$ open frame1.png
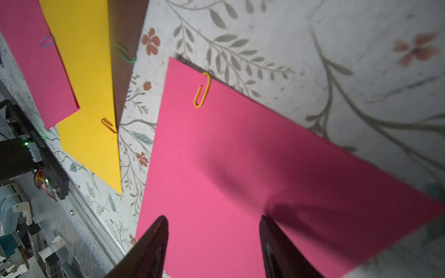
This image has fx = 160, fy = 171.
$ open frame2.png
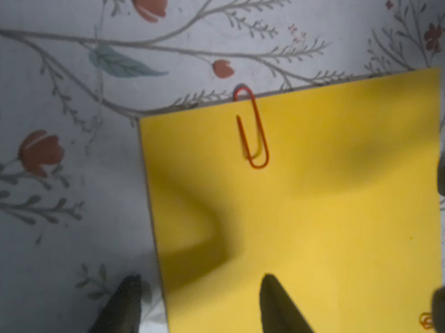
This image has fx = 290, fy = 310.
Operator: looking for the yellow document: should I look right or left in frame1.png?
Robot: Left
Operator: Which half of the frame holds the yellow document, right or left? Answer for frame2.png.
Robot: Right
